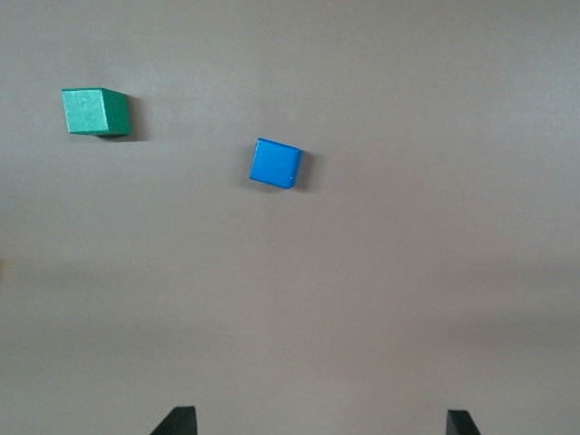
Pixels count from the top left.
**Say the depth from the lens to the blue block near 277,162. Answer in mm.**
504 mm

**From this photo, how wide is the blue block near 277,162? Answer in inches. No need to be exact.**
2 in

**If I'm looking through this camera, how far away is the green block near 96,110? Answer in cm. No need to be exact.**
49 cm

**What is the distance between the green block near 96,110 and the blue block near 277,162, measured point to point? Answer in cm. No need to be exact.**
22 cm

